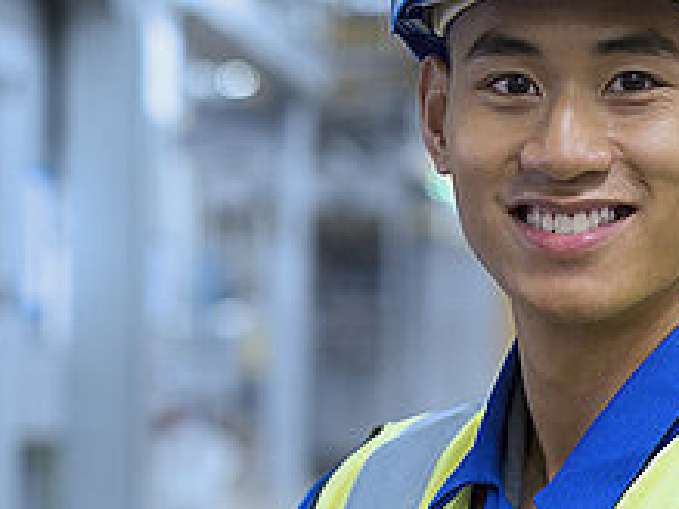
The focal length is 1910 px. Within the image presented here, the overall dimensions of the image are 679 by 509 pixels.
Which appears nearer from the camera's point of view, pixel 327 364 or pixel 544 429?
pixel 544 429

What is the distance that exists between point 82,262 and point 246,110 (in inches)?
305

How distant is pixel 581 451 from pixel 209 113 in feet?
39.9

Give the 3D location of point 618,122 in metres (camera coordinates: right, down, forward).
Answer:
(0.19, -0.09, 1.33)

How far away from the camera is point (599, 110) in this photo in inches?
52.3

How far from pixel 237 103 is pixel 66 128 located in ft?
24.7

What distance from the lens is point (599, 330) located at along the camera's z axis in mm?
1393

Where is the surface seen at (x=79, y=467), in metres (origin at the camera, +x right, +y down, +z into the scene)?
(-0.76, 0.62, 5.56)

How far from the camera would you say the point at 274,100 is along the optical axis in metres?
12.7

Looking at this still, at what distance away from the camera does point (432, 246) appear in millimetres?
16721

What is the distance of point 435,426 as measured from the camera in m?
1.59

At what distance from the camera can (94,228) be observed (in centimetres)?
561

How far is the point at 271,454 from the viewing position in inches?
492

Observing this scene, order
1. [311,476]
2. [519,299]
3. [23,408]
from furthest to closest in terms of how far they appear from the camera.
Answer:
[311,476] > [23,408] > [519,299]

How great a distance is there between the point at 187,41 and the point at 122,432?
2.01 m

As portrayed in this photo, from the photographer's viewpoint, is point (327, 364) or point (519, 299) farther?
point (327, 364)

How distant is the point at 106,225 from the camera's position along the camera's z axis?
560cm

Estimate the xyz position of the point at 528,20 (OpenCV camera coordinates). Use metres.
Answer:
(0.13, -0.16, 1.33)

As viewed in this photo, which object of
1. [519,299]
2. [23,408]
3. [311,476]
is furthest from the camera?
[311,476]

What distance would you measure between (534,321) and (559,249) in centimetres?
9

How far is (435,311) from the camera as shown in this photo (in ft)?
54.9

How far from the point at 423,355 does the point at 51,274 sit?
10459mm

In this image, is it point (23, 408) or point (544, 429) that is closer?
point (544, 429)
